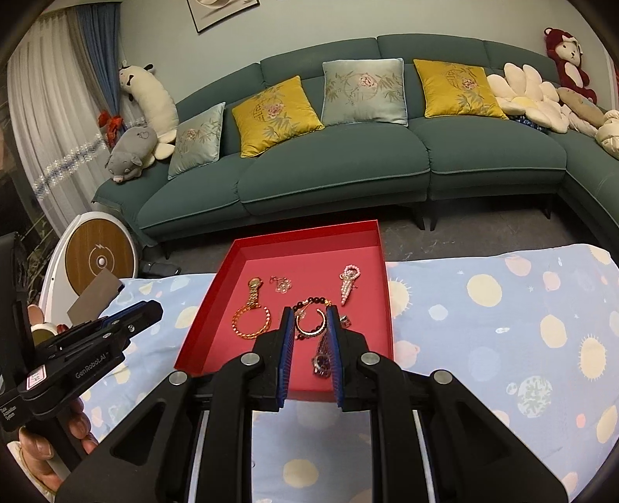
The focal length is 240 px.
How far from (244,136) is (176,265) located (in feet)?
2.586

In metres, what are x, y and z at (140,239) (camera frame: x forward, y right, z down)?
(1.145, -0.984, -0.067)

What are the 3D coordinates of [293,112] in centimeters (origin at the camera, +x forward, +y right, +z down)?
(101.2, -7.8, -66.6)

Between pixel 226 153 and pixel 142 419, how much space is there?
4.683 ft

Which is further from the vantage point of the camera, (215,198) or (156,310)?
(215,198)

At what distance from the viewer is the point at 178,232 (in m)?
1.066

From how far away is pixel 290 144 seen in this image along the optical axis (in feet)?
3.126

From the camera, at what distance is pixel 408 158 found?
0.693 metres

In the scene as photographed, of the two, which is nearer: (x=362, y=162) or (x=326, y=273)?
(x=326, y=273)

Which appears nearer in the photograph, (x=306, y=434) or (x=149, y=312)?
(x=149, y=312)

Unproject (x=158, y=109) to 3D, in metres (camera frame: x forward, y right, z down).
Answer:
(1.279, -1.117, -1.050)

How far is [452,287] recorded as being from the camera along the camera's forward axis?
0.870 ft

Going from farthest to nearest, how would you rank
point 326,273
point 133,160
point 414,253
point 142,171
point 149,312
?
1. point 142,171
2. point 133,160
3. point 414,253
4. point 326,273
5. point 149,312

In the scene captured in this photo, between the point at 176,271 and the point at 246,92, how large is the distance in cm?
112.8

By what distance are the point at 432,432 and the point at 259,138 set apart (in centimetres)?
118.9

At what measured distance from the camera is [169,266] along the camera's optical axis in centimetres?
117.6

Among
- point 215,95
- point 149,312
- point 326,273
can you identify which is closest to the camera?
point 149,312

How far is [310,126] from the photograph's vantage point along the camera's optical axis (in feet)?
3.330

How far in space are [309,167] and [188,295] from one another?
1.905 feet

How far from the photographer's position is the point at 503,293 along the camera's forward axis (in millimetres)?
230

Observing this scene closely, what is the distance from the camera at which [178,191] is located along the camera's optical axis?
1.004 metres

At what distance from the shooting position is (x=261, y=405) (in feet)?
0.211

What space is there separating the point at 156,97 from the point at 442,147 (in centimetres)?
187.6
